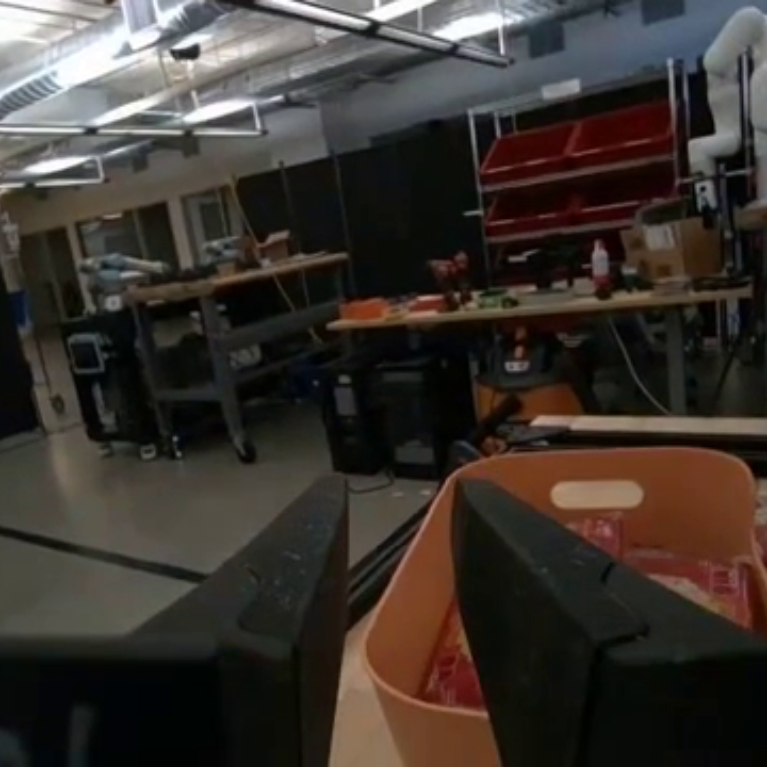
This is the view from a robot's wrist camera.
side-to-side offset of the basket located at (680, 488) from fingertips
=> right: 20.1 centimeters
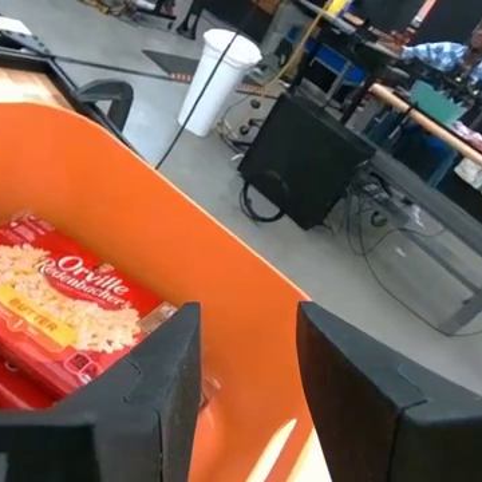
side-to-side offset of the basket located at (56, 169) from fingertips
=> left: 13.0 centimeters
